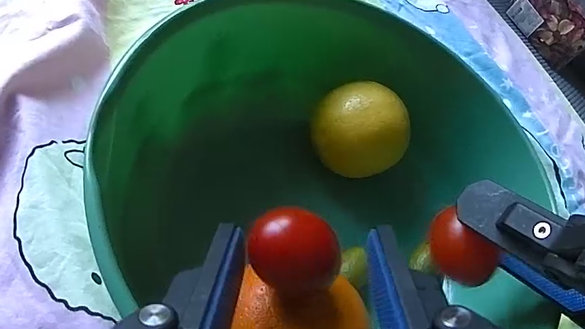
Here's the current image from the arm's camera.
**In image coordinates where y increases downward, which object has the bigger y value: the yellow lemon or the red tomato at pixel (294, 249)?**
the red tomato

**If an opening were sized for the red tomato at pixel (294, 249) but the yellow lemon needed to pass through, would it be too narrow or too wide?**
too narrow

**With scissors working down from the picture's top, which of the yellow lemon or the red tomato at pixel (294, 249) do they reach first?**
the yellow lemon

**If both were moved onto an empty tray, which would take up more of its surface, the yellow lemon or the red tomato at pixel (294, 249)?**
the yellow lemon

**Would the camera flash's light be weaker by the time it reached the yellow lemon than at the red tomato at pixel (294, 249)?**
yes

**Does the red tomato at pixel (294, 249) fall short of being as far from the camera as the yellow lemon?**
yes

